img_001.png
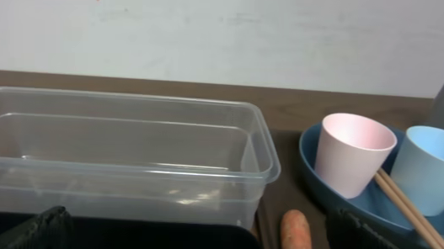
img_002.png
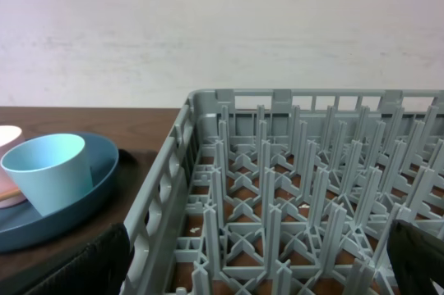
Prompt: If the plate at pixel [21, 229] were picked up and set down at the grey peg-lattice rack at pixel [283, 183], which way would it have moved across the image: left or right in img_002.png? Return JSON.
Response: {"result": "right"}

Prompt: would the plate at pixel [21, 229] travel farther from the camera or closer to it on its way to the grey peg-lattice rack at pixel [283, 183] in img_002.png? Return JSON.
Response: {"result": "farther"}

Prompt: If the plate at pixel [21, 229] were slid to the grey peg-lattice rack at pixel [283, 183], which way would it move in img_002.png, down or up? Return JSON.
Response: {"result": "up"}

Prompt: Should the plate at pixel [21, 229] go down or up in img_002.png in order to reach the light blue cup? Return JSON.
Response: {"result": "up"}

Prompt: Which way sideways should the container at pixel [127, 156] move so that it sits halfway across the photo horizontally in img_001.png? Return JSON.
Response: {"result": "right"}

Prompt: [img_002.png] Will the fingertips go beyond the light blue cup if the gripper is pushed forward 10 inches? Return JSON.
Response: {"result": true}

